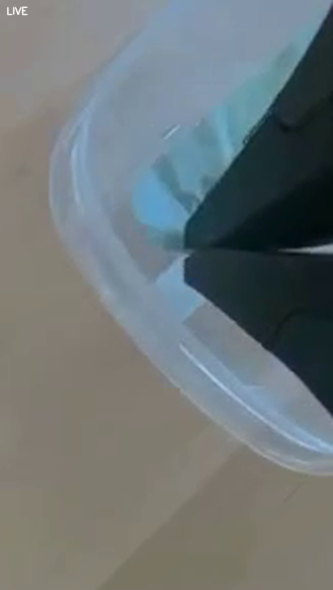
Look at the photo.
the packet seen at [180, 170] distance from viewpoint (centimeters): 17.4
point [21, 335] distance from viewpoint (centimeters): 15.7
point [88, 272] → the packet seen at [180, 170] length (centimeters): 3.6
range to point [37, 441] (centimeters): 15.4
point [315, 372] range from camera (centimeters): 6.6
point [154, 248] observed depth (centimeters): 16.9
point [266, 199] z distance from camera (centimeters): 7.9
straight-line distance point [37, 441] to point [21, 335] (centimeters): 2.5
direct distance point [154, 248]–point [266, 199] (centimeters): 9.1
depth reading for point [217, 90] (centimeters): 18.0
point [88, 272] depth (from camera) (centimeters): 16.4
